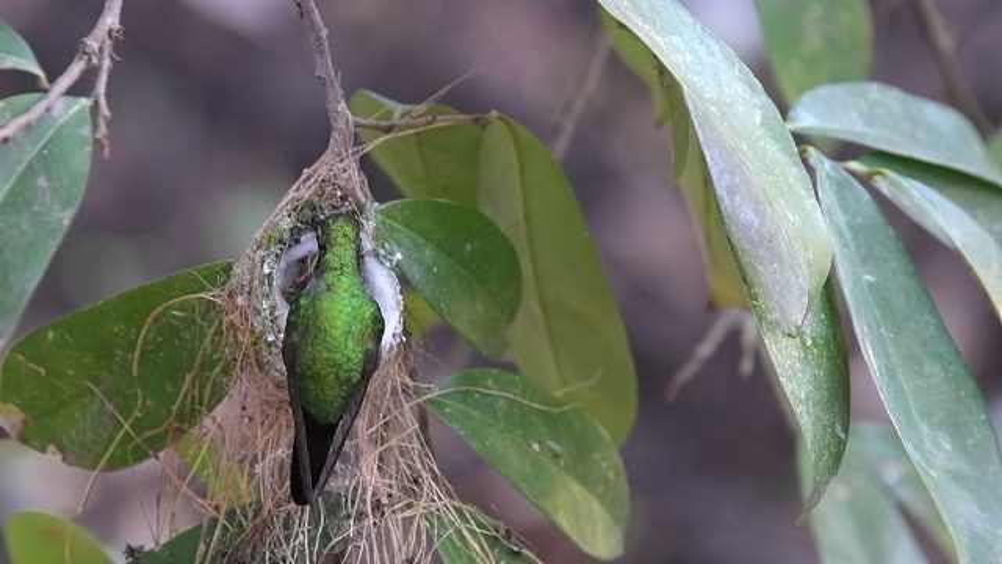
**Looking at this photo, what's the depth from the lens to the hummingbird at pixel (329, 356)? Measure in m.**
0.462 m

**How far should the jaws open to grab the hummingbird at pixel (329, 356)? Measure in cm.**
2.3 cm

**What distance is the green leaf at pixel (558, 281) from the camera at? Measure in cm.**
56.1 cm

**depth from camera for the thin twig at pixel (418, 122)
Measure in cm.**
48.4 cm

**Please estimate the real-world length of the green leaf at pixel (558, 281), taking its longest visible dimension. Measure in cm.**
9.8 cm

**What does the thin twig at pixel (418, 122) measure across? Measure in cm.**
0.2 cm

